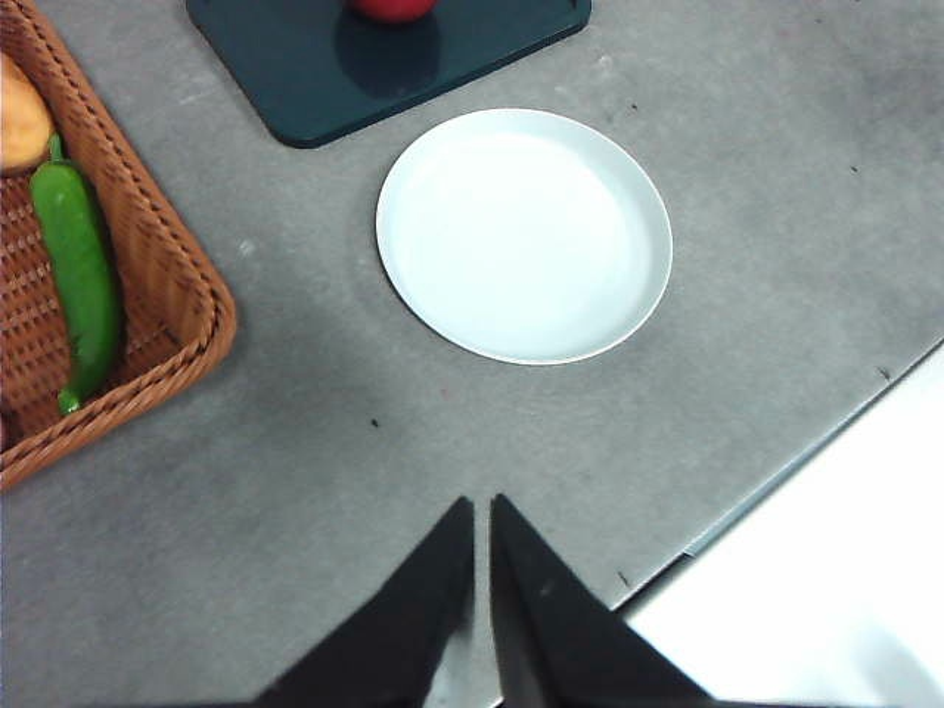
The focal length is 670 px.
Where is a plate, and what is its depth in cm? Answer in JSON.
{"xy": [522, 233], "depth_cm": 43.2}
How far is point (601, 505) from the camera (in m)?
0.372
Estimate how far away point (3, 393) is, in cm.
34.8
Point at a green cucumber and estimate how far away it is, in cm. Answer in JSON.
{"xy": [81, 273], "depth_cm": 35.1}
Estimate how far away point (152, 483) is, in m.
0.349
